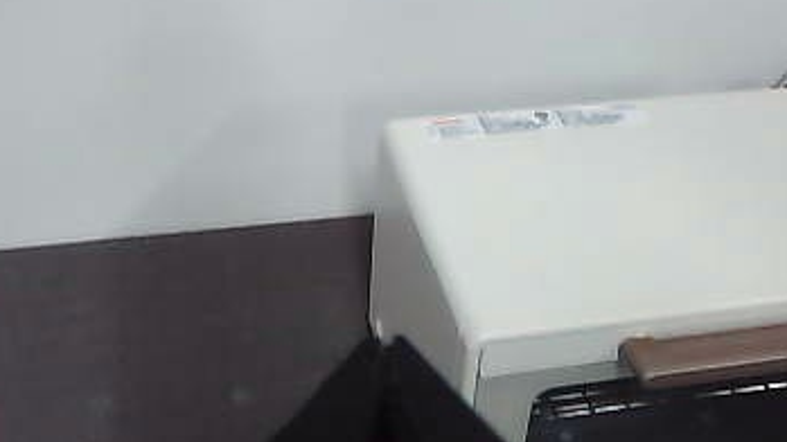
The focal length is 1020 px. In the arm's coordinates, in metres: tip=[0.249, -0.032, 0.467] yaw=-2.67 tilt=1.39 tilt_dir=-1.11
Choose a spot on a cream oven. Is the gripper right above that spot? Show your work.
Cream oven: pixel (722, 301)
Going straight down, the gripper lands: below the image
Gap right in the image ≈ 0.185 m
Gap up in the image ≈ 0.325 m
Image right, in the arm's axes = (cos(yaw), sin(yaw)) = (cos(-2.67), sin(-2.67)) = (-0.891, -0.454)
Image up, in the arm's axes = (-sin(yaw), cos(yaw)) = (0.454, -0.891)
Move = gap right · image right + gap up · image up = 0.185 · (-0.891, -0.454) + 0.325 · (0.454, -0.891) = (-0.017, -0.374) m
New position = tip + move = (0.249, -0.032) + (-0.017, -0.374) = (0.232, -0.406) m
Distance to move = √((-0.017)² + (-0.374)²) = 0.374 m
Lined up (within 0.02 m)? 0.374 ≥ 0.02, so no
